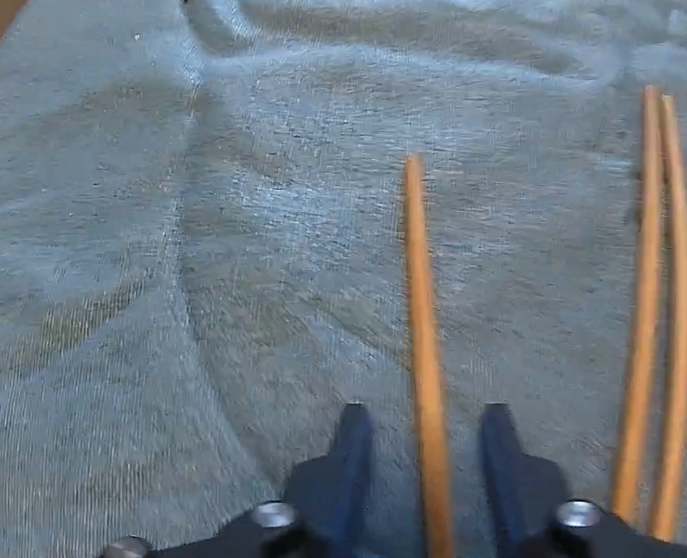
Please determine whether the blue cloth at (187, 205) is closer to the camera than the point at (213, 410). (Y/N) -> N
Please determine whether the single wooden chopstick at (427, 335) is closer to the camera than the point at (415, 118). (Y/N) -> Y
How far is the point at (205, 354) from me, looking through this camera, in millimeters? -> I'd estimate 144 millimeters.
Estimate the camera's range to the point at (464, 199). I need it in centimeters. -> Looks like 16.1 centimeters.
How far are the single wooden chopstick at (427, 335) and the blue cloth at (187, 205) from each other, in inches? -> My estimate is 3.5 inches.
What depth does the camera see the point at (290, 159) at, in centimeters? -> Its depth is about 16.6 centimeters.
